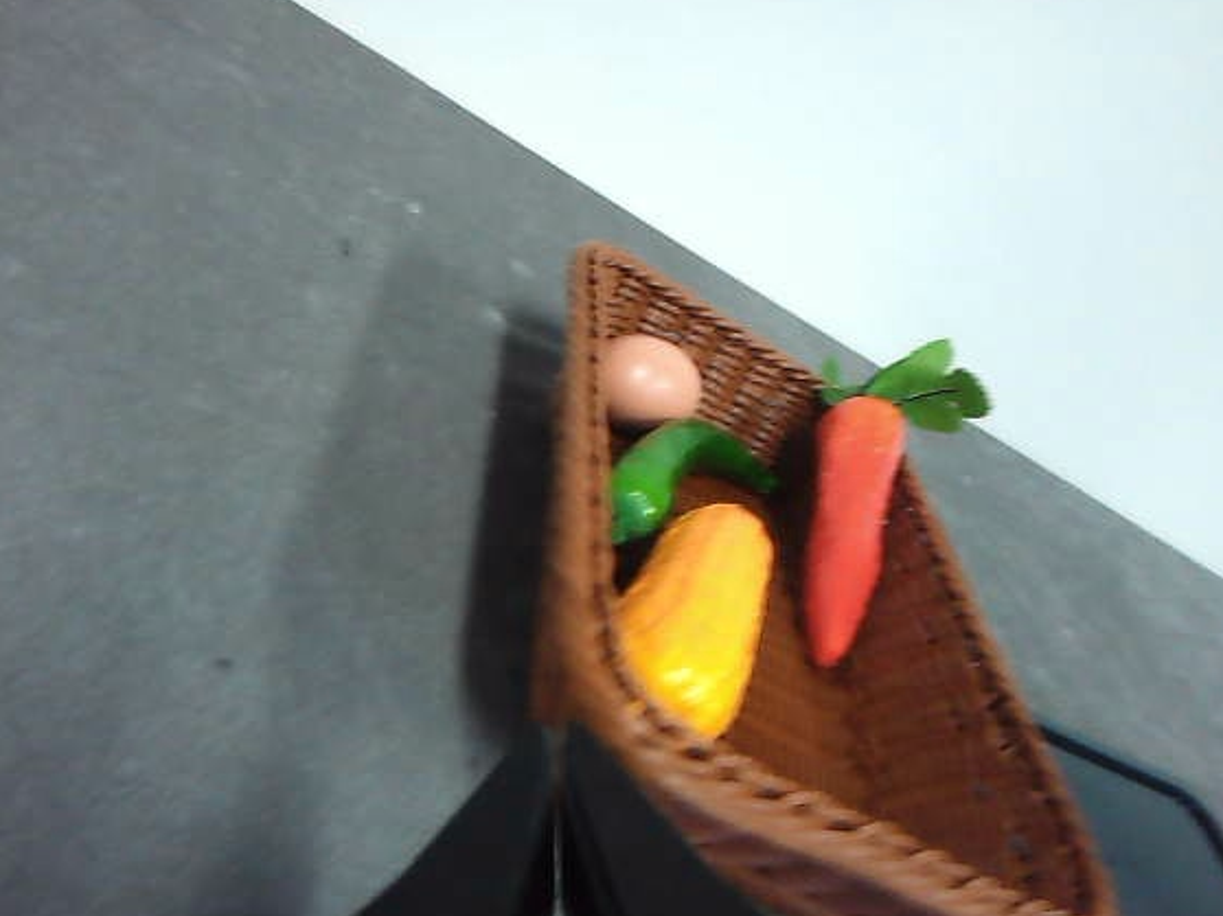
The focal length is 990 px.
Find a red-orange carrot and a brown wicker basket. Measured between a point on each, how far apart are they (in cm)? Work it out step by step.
Red-orange carrot: pixel (849, 520), depth ≈ 43.1 cm
Brown wicker basket: pixel (840, 866), depth ≈ 24.7 cm
Difference in the image plane ≈ 10.1 cm
Depth difference = 43.1 − 24.7 = 18.4 cm
Distance = √(difference in the image plane² + depth difference²) = √(10.1² + 18.4²) = 21.0 cm
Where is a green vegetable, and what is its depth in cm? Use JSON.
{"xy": [665, 470], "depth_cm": 38.3}
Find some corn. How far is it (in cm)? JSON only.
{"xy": [702, 616], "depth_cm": 29.4}
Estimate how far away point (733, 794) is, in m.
0.23
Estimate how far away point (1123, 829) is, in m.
0.48
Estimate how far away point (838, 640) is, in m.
0.40
